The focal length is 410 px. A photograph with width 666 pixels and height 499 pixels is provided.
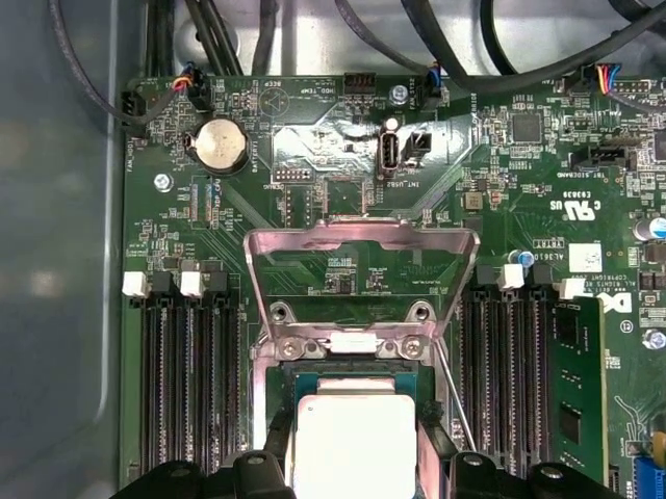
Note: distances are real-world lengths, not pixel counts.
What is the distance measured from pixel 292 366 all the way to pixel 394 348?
0.130 ft

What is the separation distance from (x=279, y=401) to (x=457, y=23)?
181mm

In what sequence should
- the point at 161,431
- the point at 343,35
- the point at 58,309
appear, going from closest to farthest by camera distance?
1. the point at 58,309
2. the point at 161,431
3. the point at 343,35

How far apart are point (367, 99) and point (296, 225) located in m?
0.060

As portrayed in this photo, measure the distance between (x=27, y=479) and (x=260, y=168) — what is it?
0.126m

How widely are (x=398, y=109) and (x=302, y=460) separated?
140 millimetres

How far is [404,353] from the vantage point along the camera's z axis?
15.8cm

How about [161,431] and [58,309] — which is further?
[161,431]

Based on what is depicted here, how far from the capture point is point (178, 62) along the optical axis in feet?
0.612

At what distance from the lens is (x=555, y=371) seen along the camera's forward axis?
6.08 inches

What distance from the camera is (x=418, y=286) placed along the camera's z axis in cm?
16.5

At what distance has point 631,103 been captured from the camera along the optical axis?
15.3 centimetres

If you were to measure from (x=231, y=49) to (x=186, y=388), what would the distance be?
0.146m

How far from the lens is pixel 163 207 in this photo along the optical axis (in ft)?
0.545

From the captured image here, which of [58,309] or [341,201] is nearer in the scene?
[58,309]

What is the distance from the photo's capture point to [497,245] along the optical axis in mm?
166

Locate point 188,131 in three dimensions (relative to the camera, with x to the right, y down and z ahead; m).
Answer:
(-0.058, -0.050, 0.167)

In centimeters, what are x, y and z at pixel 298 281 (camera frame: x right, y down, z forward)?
(-1.3, 1.0, 16.5)

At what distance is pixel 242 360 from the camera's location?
0.532 ft

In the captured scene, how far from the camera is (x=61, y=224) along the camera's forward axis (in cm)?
13.3

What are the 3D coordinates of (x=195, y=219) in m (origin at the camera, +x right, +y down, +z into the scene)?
(-0.055, -0.014, 0.166)

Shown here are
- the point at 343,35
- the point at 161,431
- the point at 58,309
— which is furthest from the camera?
the point at 343,35

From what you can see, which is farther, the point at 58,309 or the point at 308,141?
the point at 308,141
